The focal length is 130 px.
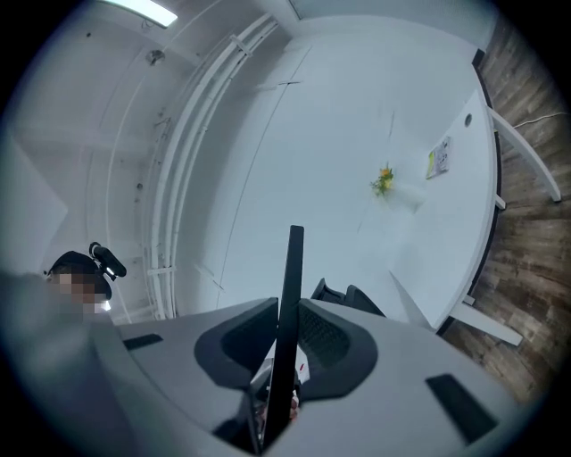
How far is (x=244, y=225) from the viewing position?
131.0 cm

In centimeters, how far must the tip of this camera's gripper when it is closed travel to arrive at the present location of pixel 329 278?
95.7

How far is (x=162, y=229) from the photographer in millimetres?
1305

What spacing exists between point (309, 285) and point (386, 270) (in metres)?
0.58

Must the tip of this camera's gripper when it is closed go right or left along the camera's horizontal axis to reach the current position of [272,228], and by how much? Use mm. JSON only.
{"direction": "left", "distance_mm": 112}

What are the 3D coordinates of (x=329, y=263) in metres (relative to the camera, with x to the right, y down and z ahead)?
(0.318, 0.249, 0.948)

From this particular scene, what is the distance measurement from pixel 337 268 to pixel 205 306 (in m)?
2.09

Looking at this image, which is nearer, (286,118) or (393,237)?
(393,237)

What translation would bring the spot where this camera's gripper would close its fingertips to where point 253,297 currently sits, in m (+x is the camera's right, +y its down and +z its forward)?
(-0.331, 0.652, 1.189)

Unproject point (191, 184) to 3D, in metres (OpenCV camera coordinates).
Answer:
(-1.524, -0.733, 1.843)

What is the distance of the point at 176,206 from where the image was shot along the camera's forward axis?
1.29 meters

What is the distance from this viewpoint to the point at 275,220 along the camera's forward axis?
1.14m

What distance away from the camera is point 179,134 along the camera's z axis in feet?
3.15

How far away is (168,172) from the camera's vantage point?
41.52 inches

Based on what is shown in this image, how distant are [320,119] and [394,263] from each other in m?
1.24

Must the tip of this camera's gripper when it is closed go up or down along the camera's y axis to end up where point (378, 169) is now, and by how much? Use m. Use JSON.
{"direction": "up", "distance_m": 0.465}

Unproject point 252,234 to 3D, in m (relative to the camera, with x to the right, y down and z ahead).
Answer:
(-0.318, 0.042, 1.262)

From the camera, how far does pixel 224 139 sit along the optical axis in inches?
57.36

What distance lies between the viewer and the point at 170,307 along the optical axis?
5.318 ft

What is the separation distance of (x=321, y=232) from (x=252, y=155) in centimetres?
102.2

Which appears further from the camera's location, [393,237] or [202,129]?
[202,129]

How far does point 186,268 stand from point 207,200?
52.53 inches

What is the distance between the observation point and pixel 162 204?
3.913 ft

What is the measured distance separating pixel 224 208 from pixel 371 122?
1.61 meters
